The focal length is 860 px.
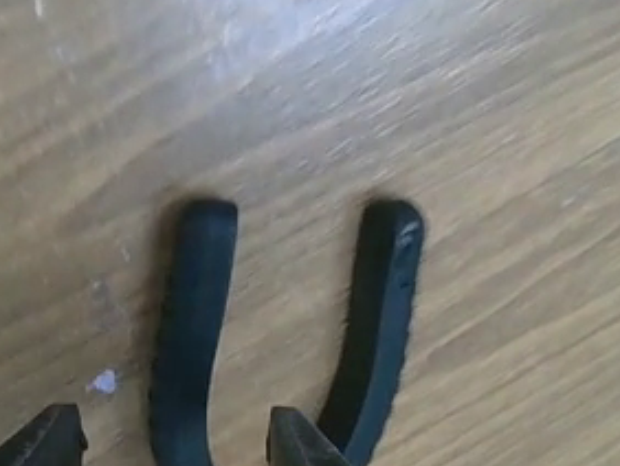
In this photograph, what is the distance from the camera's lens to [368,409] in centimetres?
18.0

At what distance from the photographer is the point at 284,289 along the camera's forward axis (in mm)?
172

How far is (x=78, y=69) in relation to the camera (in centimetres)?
13.9

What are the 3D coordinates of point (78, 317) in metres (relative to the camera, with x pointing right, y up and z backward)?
(-0.043, -0.016, -0.155)

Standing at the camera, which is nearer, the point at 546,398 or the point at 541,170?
the point at 541,170

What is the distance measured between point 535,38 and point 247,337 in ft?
0.26

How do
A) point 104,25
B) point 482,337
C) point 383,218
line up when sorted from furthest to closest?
point 482,337 > point 383,218 > point 104,25

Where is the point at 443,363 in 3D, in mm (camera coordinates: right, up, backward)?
(30, -30, -198)

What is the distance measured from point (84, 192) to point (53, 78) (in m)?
0.02

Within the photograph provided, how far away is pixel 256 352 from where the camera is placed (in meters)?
0.17

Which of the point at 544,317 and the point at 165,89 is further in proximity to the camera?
the point at 544,317

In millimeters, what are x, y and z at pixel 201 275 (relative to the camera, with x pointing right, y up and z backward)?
(-19, -8, -151)

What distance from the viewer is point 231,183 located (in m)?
0.16

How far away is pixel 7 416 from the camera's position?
0.513ft

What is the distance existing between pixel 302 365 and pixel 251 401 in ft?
0.04

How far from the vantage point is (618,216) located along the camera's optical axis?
203 millimetres

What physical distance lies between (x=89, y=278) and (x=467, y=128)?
3.12 inches

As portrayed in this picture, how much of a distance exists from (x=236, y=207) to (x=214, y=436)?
5.1 cm

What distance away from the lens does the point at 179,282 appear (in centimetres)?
15.2

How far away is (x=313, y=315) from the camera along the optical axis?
0.18m

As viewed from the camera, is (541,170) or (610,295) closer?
(541,170)

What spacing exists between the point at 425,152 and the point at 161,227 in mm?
55

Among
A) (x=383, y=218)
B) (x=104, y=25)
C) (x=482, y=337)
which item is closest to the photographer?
(x=104, y=25)
